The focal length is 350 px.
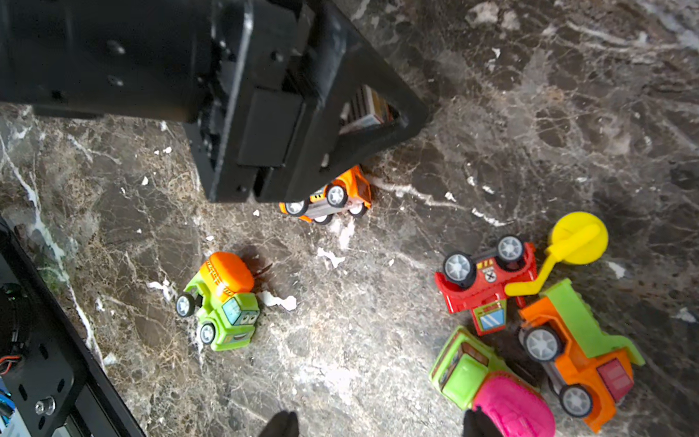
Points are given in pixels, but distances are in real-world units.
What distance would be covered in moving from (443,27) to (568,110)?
0.08m

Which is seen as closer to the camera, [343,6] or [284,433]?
[284,433]

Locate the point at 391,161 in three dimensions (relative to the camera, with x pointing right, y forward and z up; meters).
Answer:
(0.025, 0.199, 0.030)

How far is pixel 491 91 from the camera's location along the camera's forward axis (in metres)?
0.18

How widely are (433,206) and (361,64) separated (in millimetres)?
89

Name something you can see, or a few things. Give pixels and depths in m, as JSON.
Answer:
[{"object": "pink-and-green truck", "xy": [490, 390], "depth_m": 0.134}, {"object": "marble floor", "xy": [635, 68], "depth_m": 0.152}]

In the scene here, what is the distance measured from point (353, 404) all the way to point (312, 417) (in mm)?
28

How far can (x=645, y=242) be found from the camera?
14.3cm

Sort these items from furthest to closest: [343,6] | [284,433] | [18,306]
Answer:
[18,306], [343,6], [284,433]

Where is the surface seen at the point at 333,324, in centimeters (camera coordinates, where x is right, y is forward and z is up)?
(-0.9, 20.3, -5.8)

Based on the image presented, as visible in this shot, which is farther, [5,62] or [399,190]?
[399,190]

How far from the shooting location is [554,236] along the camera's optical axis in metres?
0.14

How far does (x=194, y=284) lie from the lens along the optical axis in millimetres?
217

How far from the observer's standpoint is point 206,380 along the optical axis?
23.8 cm

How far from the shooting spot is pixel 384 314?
19.0cm

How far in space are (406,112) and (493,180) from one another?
0.06 m

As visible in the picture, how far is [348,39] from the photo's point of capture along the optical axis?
11.0 centimetres

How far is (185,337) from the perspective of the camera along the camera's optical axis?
0.25 meters
